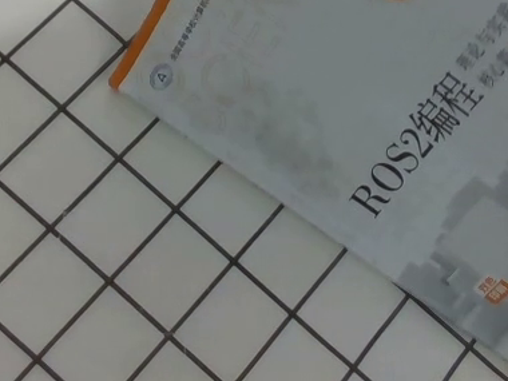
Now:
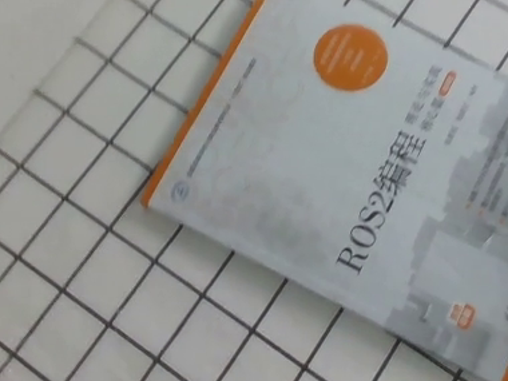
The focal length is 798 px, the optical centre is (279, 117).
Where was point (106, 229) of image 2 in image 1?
[58, 107]
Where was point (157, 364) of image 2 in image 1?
[109, 286]
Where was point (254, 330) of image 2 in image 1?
[236, 261]
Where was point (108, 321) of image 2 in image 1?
[51, 224]
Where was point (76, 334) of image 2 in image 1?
[6, 234]
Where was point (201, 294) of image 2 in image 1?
[174, 208]
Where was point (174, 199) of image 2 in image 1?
[153, 86]
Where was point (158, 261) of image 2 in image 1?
[123, 159]
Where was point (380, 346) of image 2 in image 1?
[385, 300]
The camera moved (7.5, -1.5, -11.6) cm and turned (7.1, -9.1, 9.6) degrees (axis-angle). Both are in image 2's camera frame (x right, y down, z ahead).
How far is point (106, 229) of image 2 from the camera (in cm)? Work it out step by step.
Match in image 1: (58, 107)
Lens distortion: small
With the camera's turn undone = (58, 107) rotated by (-7.1, 9.1, -9.6) degrees = (198, 231)
Parallax in x = 198 − 106 = 92 px
Pixels from centre = 198 − 279 = -81 px
Depth = (focal length × move right − pixels from centre × move ahead) ÷ parallax = (798 × 7.5 − (-81) × (-11.6)) ÷ 92 = (5985 − 939.6) ÷ 92 = 5045.4 ÷ 92 = 54.8 cm
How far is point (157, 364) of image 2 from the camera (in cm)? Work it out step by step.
Match in image 1: (109, 286)
Lens distortion: small
With the camera's turn undone = (109, 286) rotated by (-7.1, 9.1, -9.6) degrees = (273, 404)
Parallax in x = 273 − 157 = 116 px
Pixels from centre = 273 − 279 = -6 px
Depth = (focal length × move right − pixels from centre × move ahead) ÷ parallax = (798 × 7.5 − (-6) × (-11.6)) ÷ 116 = (5985 − 69.6) ÷ 116 = 5915.4 ÷ 116 = 51.0 cm
